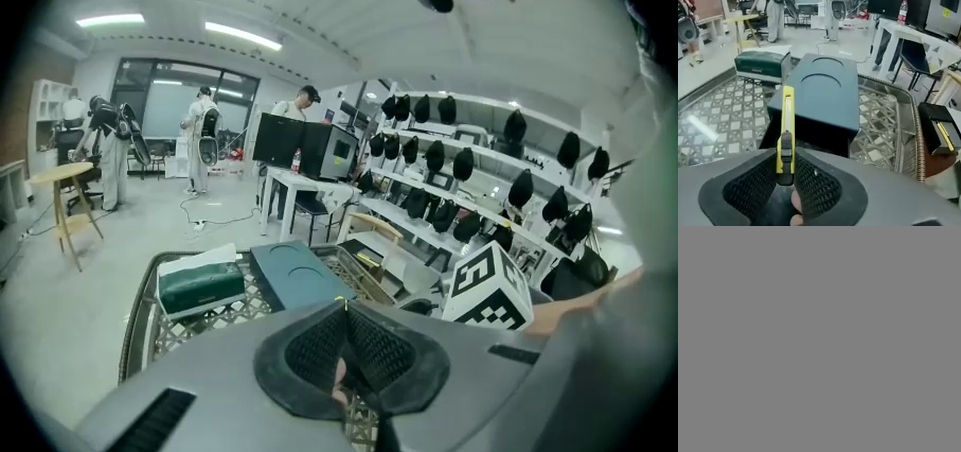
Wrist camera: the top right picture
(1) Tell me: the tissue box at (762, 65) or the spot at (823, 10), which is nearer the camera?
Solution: the tissue box at (762, 65)
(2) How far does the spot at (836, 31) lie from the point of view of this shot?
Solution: 252.3 centimetres
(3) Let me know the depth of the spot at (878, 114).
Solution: 32.7 centimetres
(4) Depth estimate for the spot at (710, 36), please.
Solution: 229.8 centimetres
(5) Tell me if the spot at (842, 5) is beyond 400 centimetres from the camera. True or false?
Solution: false
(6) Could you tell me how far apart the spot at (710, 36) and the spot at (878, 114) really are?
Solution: 438.8 centimetres
